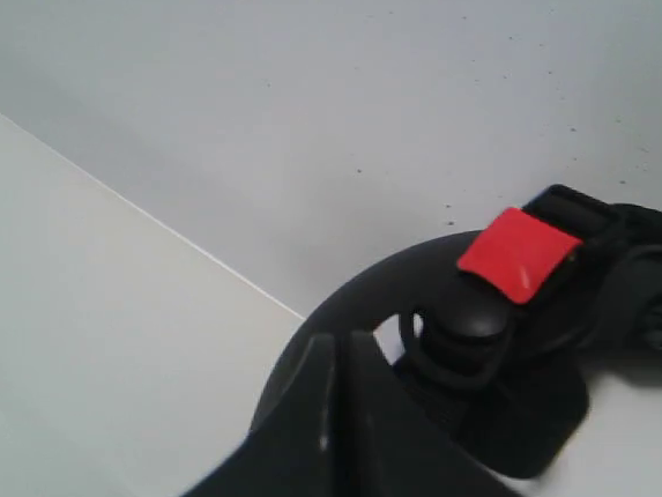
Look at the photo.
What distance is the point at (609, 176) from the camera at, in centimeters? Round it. 56cm
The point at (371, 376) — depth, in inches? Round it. 4in
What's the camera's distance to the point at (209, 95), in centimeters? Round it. 78cm
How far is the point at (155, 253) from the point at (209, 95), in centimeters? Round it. 30cm
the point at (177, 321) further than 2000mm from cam no
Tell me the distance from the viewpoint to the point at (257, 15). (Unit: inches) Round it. 26in
